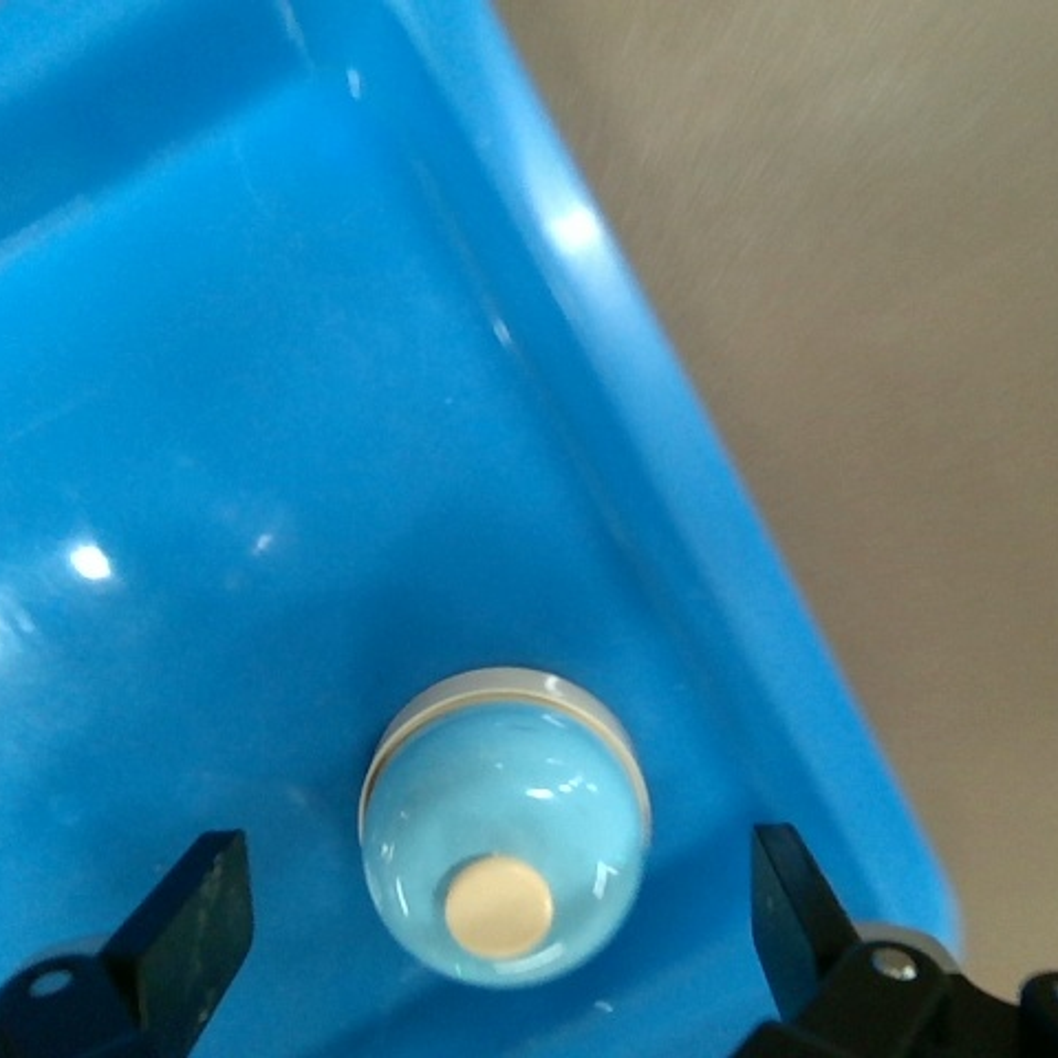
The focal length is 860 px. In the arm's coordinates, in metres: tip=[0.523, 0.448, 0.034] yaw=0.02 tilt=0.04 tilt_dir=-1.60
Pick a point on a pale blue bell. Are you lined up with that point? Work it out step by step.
Pale blue bell: pixel (503, 821)
Spot straight below the gripper: (499, 843)
Gap right in the image ≈ 0.001 m
Gap up in the image ≈ 0.007 m
Image right, in the arm's axes = (cos(yaw), sin(yaw)) = (cos(0.02), sin(0.02)) = (1.000, 0.020)
Image up, in the arm's axes = (-sin(yaw), cos(yaw)) = (-0.020, 1.000)
Move = gap right × image right + gap up × image up = 0.001 × (1.000, 0.020) + 0.007 × (-0.020, 1.000) = (0.001, 0.007) m
Target = tip + move = (0.523, 0.448) + (0.001, 0.007) = (0.524, 0.455) m
Distance to move = √(0.001² + 0.007²) = 0.007 m
Lined up (within 0.02 m)? 0.007 < 0.02, so yes
